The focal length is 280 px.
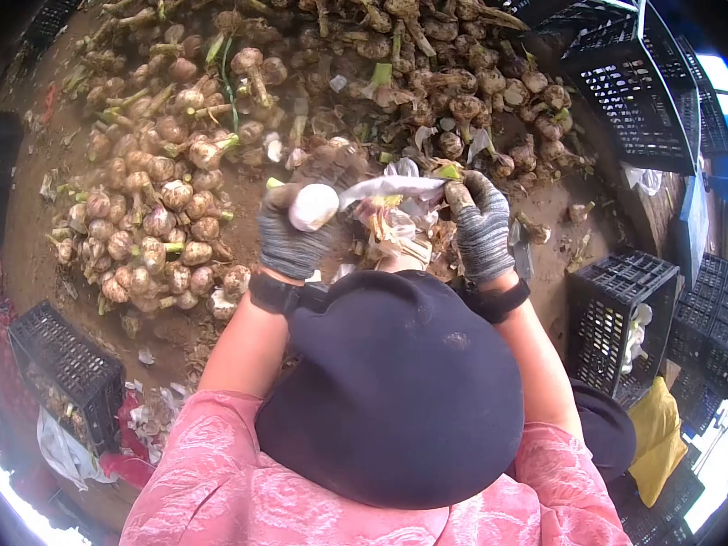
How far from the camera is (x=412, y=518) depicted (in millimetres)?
111

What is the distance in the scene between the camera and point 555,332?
2.182 feet

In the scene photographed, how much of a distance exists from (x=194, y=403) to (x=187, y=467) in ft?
0.35

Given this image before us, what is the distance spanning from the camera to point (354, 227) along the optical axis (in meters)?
0.49

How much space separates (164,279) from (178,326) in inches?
6.74

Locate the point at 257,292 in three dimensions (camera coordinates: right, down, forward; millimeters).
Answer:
(-116, 21, 290)

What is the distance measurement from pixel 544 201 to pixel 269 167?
0.58 m

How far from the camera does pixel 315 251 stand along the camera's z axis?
1.010 feet

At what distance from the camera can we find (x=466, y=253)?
27.0 cm

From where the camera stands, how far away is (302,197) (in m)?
0.26

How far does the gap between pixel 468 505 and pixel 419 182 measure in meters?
0.29

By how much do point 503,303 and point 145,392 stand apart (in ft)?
2.82

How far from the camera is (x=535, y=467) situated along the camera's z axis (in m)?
0.19

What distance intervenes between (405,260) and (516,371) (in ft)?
1.22

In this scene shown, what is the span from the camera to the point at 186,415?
0.23 m

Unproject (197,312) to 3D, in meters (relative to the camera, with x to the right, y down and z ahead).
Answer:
(-0.357, 0.081, 0.523)

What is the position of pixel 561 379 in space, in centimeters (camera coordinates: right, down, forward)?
(22.5, 11.6, 24.2)

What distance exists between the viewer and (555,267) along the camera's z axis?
0.58 meters
